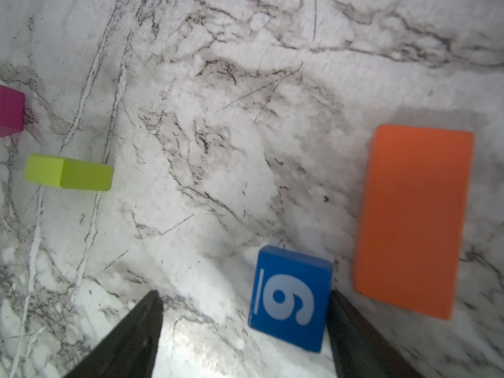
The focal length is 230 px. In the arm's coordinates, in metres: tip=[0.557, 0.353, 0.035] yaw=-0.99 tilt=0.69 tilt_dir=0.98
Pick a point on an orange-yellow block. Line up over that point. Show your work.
Orange-yellow block: pixel (409, 237)
Spot straight below the gripper: (243, 304)
Error right in the picture ~ 0.062 m
Error up in the picture ~ 0.027 m
Picture right, in the arm's axes = (cos(yaw), sin(yaw)) = (cos(-0.99), sin(-0.99)) = (0.549, -0.836)
Picture up, in the arm's axes = (-sin(yaw), cos(yaw)) = (0.836, 0.549)
Move = error right * picture right + error up * picture up = 0.062 * (0.549, -0.836) + 0.027 * (0.836, 0.549) = (0.057, -0.037) m
Target = tip + move = (0.557, 0.353) + (0.057, -0.037) = (0.614, 0.316) m
Length of the move = sqrt(0.057**2 + (-0.037)**2) = 0.068 m
Lined up to begin with (within 0.02 m)? 0.068 >= 0.02, so no
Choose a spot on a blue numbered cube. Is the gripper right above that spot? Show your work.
Blue numbered cube: pixel (292, 289)
Spot straight below the gripper: (243, 304)
Error right in the picture ~ 0.020 m
Error up in the picture ~ 0.007 m
Picture right, in the arm's axes = (cos(yaw), sin(yaw)) = (cos(-0.99), sin(-0.99)) = (0.549, -0.836)
Picture up, in the arm's axes = (-sin(yaw), cos(yaw)) = (0.836, 0.549)
Move = error right * picture right + error up * picture up = 0.020 * (0.549, -0.836) + 0.007 * (0.836, 0.549) = (0.017, -0.013) m
Target = tip + move = (0.557, 0.353) + (0.017, -0.013) = (0.574, 0.340) m
Length of the move = sqrt(0.017**2 + (-0.013)**2) = 0.021 m
Lined up (within 0.02 m)? 0.021 >= 0.02, so no
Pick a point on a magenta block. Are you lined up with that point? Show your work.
Magenta block: pixel (0, 101)
Spot straight below the gripper: (243, 304)
Error right in the picture ~ -0.189 m
Error up in the picture ~ 0.112 m
Picture right, in the arm's axes = (cos(yaw), sin(yaw)) = (cos(-0.99), sin(-0.99)) = (0.549, -0.836)
Picture up, in the arm's axes = (-sin(yaw), cos(yaw)) = (0.836, 0.549)
Move = error right * picture right + error up * picture up = -0.189 * (0.549, -0.836) + 0.112 * (0.836, 0.549) = (-0.010, 0.219) m
Target = tip + move = (0.557, 0.353) + (-0.010, 0.219) = (0.547, 0.572) m
Length of the move = sqrt((-0.010)**2 + 0.219**2) = 0.219 m
Lined up (within 0.02 m)? 0.219 >= 0.02, so no
